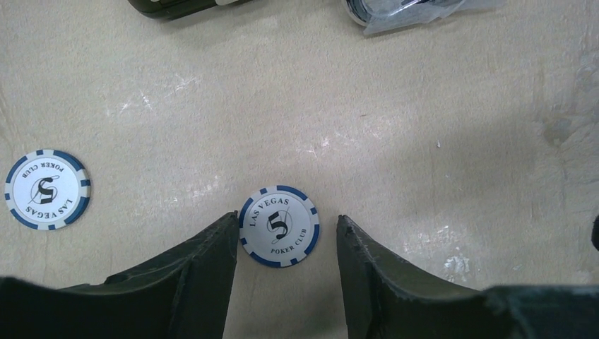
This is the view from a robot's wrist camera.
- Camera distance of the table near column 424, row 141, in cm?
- 15.4 cm
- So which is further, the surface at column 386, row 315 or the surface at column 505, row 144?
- the surface at column 505, row 144
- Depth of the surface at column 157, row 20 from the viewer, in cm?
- 15.3 cm
